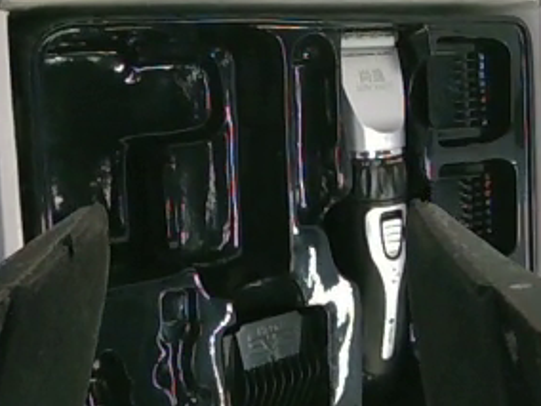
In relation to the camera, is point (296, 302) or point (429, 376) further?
point (296, 302)

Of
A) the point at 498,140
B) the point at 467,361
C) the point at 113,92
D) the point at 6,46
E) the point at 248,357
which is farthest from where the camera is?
the point at 498,140

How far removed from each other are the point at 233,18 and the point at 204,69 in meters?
0.03

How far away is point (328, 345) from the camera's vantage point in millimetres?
338

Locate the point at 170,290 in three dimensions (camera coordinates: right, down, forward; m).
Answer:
(-0.039, 0.033, 0.293)

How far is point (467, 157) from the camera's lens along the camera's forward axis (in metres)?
0.37

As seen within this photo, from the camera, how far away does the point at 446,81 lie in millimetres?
359

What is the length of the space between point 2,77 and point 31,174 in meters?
0.04

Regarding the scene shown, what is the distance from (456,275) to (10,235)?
0.18m

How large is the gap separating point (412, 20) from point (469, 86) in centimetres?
5.0

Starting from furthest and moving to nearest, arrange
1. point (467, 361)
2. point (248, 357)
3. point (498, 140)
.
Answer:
point (498, 140) > point (248, 357) > point (467, 361)

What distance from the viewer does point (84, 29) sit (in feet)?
0.86

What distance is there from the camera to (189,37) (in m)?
0.30

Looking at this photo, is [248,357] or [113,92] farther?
[248,357]

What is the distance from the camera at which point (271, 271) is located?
319mm

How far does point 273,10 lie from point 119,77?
0.07 m

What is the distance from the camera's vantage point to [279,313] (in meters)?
0.32

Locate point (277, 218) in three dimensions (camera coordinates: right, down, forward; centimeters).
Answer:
(0.3, 0.6, 31.8)

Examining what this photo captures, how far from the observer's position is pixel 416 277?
138 mm

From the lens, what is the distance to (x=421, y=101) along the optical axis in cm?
35.6

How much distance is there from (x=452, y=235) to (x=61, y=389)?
65mm

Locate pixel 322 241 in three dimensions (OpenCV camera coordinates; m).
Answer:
(0.023, 0.016, 0.332)
